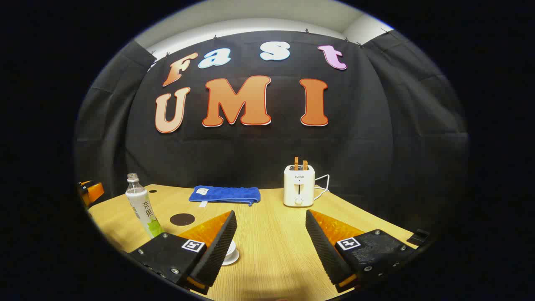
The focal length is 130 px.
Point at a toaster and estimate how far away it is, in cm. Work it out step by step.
Location: (299, 185)
Endpoints: (283, 181), (314, 182)
Apparent size = √((314 − 283)² + (182 − 181)²) = 31 px
Physical size ≈ 12.4 cm
Depth = focal length × physical size / apparent size = 130 × 12.4 / 31 = 52.0 cm
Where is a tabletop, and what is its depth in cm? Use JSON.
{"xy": [267, 234], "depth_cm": 33.3}
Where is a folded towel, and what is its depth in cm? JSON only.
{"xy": [225, 195], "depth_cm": 60.7}
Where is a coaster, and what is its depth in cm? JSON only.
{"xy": [182, 219], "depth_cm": 36.9}
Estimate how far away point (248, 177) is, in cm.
73.9
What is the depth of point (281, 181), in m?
0.76
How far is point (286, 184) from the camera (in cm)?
52.3
